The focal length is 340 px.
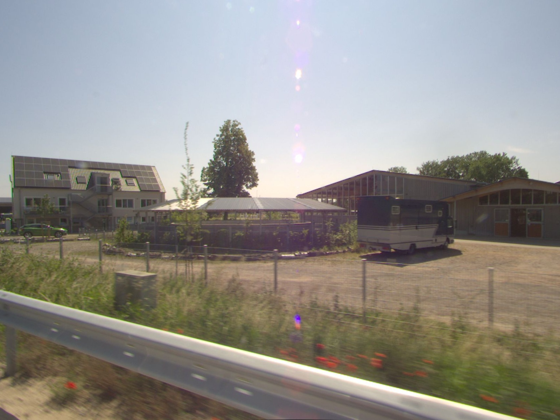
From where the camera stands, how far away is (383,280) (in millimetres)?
14475

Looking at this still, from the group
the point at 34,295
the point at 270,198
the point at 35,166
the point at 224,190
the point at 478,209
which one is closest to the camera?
the point at 34,295

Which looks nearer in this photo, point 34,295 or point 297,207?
point 34,295

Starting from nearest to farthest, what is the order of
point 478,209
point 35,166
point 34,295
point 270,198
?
point 34,295 < point 270,198 < point 478,209 < point 35,166

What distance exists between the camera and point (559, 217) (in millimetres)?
29263

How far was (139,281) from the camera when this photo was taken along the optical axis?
5.71 metres

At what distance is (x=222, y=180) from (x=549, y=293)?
38258 mm

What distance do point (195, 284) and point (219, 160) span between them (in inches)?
1686

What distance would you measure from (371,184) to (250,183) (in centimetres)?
1900

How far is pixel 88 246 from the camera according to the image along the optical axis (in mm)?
28630

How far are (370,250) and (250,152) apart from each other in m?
28.6

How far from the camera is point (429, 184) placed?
39.0 metres

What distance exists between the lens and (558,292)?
12.1 m

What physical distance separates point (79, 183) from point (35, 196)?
5.60 meters

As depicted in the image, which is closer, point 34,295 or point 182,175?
point 34,295

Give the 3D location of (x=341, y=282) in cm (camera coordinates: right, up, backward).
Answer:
(253, -284, -1385)

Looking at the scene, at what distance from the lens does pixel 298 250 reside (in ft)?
74.8

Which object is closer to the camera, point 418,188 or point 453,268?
point 453,268

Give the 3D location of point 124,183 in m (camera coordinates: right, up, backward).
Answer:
(-24.57, 3.97, -55.45)

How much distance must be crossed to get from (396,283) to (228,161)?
35753 mm

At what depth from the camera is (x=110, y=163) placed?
57.9 meters

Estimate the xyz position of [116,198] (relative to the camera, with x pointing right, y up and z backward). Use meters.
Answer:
(-25.08, 1.71, -53.83)

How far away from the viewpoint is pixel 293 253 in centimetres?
2184
